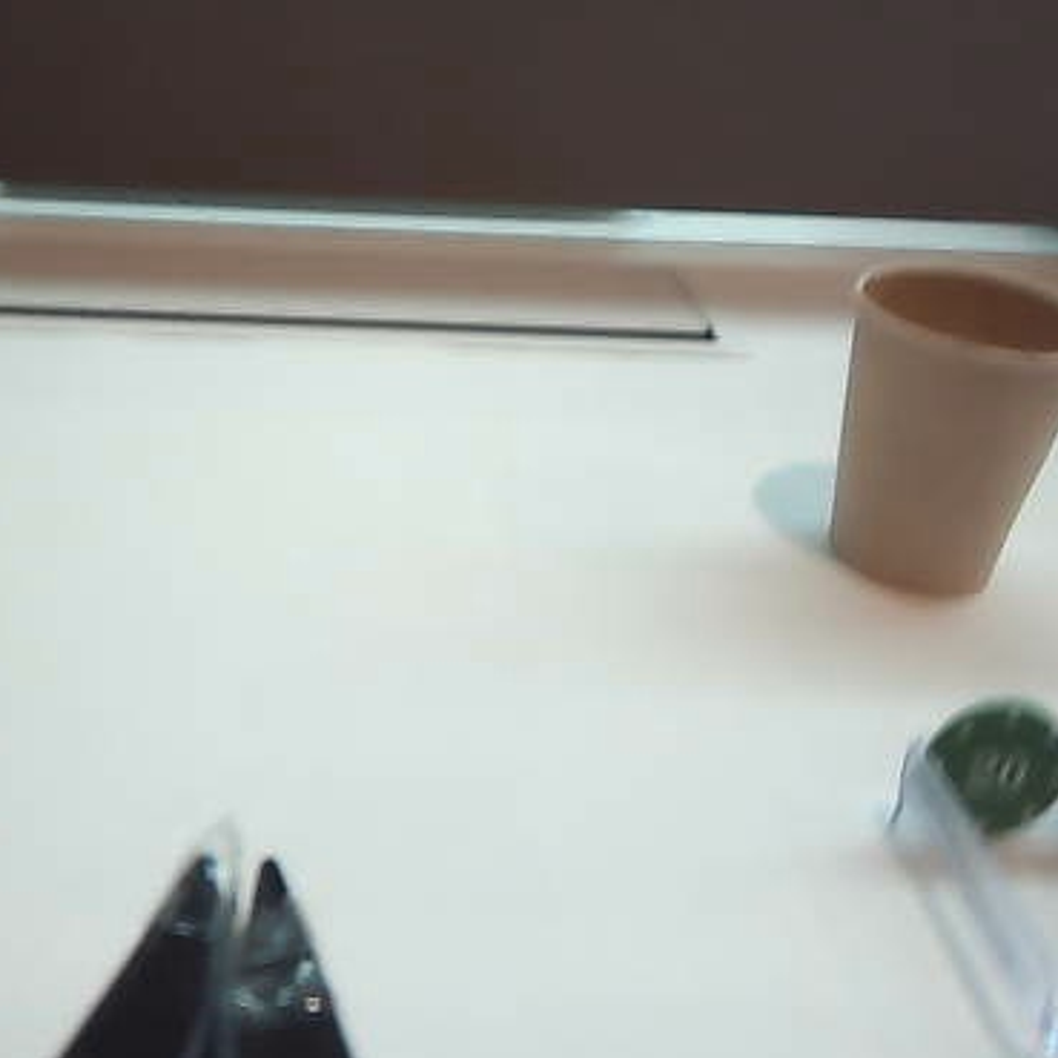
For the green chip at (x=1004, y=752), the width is 1 inch.
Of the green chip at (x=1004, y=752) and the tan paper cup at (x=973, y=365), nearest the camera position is the green chip.
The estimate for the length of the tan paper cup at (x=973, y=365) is 4 inches.
